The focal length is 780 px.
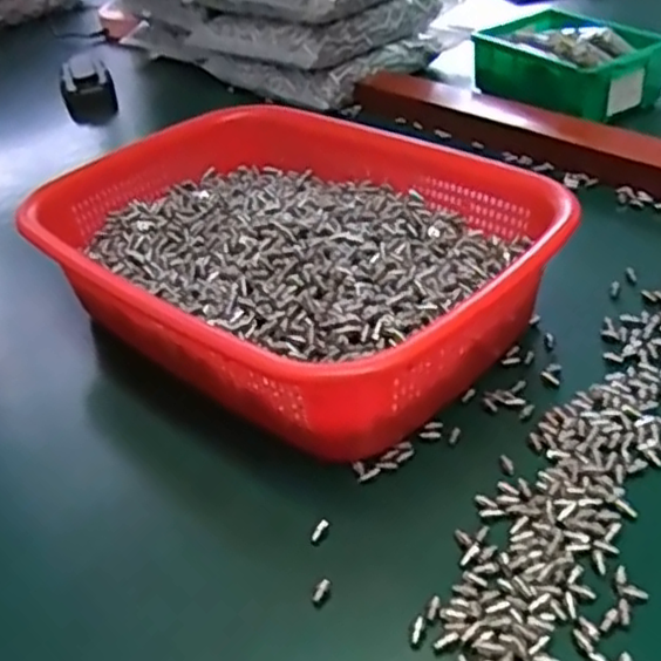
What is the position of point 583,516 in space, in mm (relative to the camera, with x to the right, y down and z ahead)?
(105, 77, 324)

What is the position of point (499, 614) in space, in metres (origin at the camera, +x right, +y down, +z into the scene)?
(0.063, 0.106, 0.291)

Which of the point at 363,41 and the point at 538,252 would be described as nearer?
the point at 538,252

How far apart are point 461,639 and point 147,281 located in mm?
254

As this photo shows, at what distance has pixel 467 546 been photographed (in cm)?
31.9

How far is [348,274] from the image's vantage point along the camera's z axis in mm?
404

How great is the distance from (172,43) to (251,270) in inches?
22.86

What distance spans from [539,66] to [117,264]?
0.399 meters

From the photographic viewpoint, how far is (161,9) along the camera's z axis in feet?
2.793

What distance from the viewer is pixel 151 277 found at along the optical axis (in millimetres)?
442

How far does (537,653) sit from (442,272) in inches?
7.74

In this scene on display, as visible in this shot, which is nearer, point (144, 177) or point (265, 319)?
point (265, 319)

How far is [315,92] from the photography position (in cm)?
71.4

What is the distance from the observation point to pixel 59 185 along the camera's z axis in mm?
484

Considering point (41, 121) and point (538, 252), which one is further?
point (41, 121)

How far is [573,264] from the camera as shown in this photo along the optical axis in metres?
0.478

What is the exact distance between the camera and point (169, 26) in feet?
2.868

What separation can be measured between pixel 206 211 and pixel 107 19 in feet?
2.154

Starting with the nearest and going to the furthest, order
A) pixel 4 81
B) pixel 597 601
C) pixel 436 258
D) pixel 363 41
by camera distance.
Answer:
pixel 597 601, pixel 436 258, pixel 363 41, pixel 4 81

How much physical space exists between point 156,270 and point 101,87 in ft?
1.514

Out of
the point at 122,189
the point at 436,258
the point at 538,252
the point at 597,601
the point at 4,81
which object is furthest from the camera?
the point at 4,81

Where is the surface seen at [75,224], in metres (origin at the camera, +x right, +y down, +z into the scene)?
(-0.159, -0.066, 0.490)

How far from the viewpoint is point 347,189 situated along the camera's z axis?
50.2 cm
